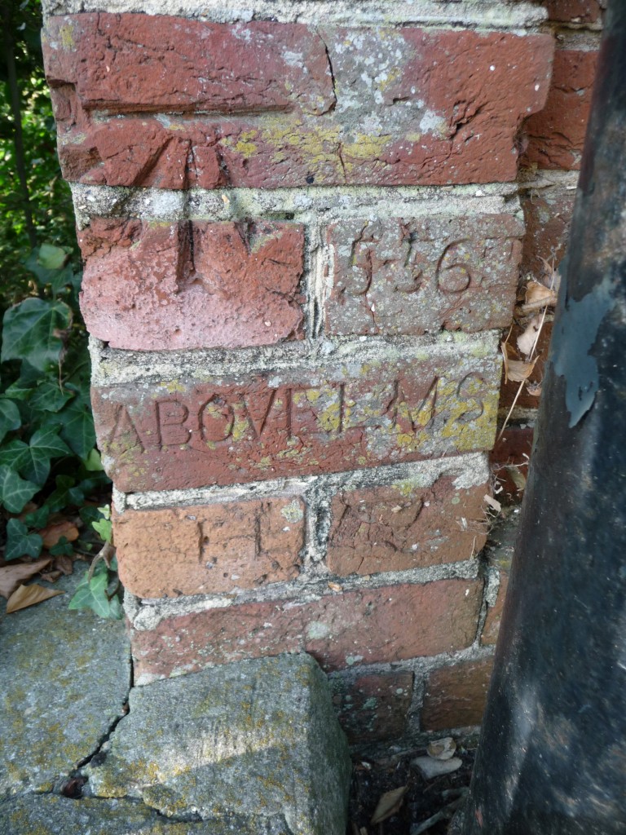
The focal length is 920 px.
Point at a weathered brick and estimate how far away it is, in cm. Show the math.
Position in the image: (285, 101)
Edges: (56, 101), (540, 105)
Size in pixels = sqrt((540 - 56)**2 + (105 - 101)**2) = 484 px
True size ~ 22.2 cm
Depth = focal length * true size / size in pixels = 920 * 22.2 / 484 = 42.2 cm
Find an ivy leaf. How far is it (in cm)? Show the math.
Position in the image: (77, 427)
Edges: (72, 401), (84, 457)
Size in pixels = sqrt((84 - 72)**2 + (457 - 401)**2) = 57 px
True size ~ 4.0 cm
Depth = focal length * true size / size in pixels = 920 * 4.0 / 57 = 64.6 cm
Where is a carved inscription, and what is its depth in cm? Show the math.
Position in the image: (297, 421)
Edges: (100, 442), (494, 398)
Size in pixels = sqrt((494 - 100)**2 + (442 - 398)**2) = 396 px
True size ~ 20.6 cm
Depth = focal length * true size / size in pixels = 920 * 20.6 / 396 = 47.9 cm
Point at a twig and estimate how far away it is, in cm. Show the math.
Position in the image: (524, 381)
Edges: (495, 443), (544, 299)
Size in pixels = sqrt((544 - 495)**2 + (443 - 299)**2) = 152 px
True size ~ 8.4 cm
Depth = focal length * true size / size in pixels = 920 * 8.4 / 152 = 50.8 cm
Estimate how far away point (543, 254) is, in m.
0.495
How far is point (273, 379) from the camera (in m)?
0.467
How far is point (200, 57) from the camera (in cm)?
40.7
